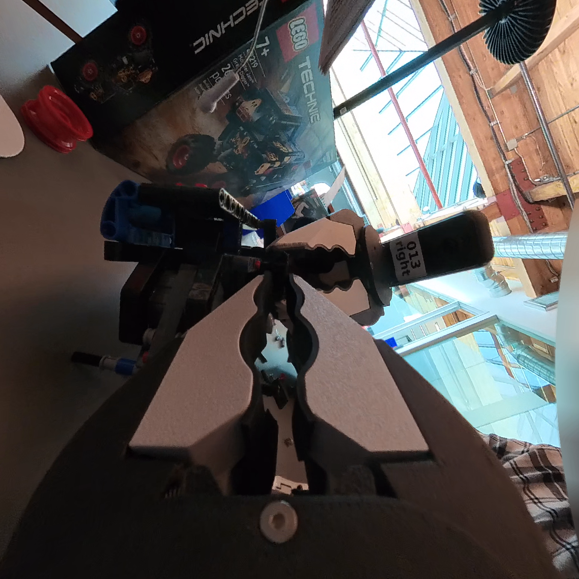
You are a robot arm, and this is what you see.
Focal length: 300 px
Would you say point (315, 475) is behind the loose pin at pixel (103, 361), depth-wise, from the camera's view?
Yep
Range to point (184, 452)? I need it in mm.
About 60 mm
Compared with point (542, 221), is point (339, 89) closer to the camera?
Nope
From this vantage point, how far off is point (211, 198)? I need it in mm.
About 127 mm
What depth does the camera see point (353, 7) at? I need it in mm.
About 164 mm
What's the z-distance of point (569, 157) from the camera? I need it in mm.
About 3343 mm
